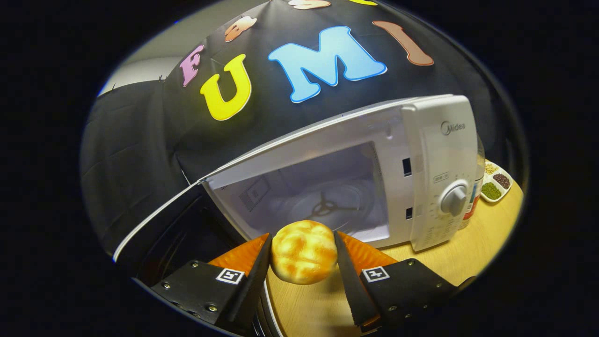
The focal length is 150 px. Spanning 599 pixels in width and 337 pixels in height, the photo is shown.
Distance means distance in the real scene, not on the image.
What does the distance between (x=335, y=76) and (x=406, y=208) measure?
1.518 feet

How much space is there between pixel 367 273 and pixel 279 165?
0.471 ft

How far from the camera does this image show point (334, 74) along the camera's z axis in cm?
37.8

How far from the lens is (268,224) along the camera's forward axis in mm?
321

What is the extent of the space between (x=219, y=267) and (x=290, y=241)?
6.3 centimetres

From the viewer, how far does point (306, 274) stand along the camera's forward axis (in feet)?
0.304

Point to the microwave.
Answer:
[435,154]

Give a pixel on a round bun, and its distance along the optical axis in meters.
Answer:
(304, 252), 0.107 meters

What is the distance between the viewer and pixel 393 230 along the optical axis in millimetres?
181

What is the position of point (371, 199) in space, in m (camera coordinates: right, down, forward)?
(0.142, 0.061, 0.298)

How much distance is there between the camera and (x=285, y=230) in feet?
0.429

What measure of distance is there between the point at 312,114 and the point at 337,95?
0.369ft

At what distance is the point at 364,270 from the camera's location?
0.065m

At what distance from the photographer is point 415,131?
99 mm

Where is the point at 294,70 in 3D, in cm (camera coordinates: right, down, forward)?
(-3.2, -40.7, 41.0)

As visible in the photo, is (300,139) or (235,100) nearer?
(300,139)

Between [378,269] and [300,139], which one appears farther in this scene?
[300,139]

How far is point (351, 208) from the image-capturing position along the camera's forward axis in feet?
0.994

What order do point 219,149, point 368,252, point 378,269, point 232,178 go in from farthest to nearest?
1. point 219,149
2. point 232,178
3. point 368,252
4. point 378,269
